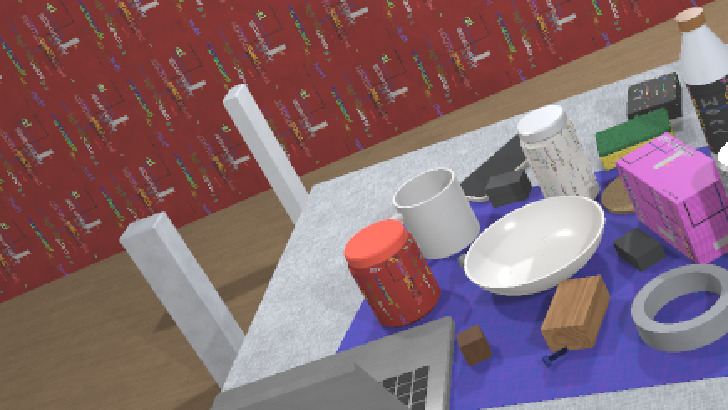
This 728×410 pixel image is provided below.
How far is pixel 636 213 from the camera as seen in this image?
4.003 feet

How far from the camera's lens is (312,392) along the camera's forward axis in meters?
0.93

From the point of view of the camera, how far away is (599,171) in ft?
4.47

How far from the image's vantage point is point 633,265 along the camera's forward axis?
1154 millimetres

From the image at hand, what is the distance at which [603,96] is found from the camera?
153.9cm

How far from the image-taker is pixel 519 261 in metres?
1.26

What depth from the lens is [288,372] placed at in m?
1.28

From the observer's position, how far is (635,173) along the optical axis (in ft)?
3.79

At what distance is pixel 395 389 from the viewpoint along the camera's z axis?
114.8cm
